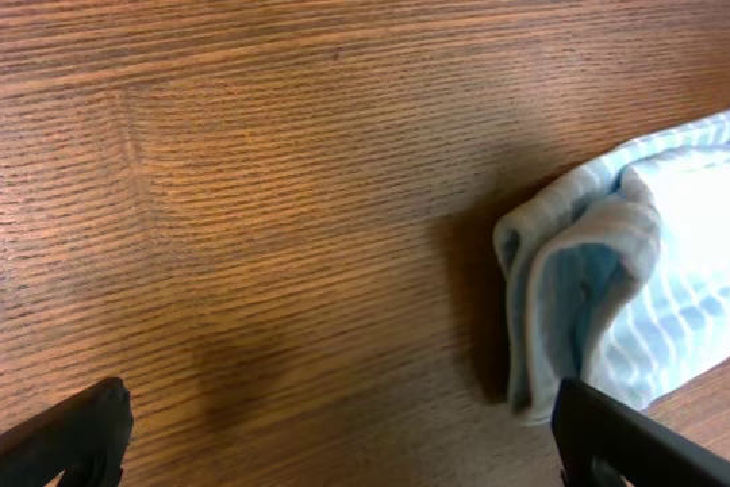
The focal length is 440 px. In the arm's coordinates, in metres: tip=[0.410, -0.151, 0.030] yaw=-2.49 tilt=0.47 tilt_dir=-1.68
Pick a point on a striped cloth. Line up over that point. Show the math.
Striped cloth: pixel (637, 249)
Going straight down, the gripper lands at: (297, 336)
Gap right in the picture: about 0.087 m
Gap up in the picture: about 0.029 m
Picture right, in the arm's axes = (cos(yaw), sin(yaw)) = (cos(-2.49), sin(-2.49)) = (-0.795, -0.606)
Picture up, in the arm's axes = (-sin(yaw), cos(yaw)) = (0.606, -0.795)
Move = gap right * picture right + gap up * picture up = 0.087 * (-0.795, -0.606) + 0.029 * (0.606, -0.795) = (-0.052, -0.076) m
New position = tip + move = (0.410, -0.151) + (-0.052, -0.076) = (0.358, -0.227) m
Distance to move = sqrt((-0.052)^2 + (-0.076)^2) = 0.092 m
Lined up before the move (within 0.02 m)? 0.092 >= 0.02, so no
